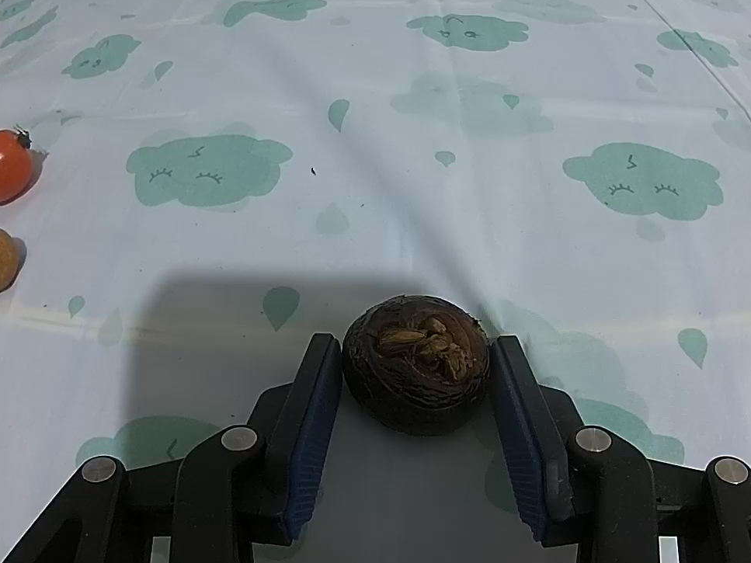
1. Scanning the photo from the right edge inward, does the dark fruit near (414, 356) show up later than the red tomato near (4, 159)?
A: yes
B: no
B
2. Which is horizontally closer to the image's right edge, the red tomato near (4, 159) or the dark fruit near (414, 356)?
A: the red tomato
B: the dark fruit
B
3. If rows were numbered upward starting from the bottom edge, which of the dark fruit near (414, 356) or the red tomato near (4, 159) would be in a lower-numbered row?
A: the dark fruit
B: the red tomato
A
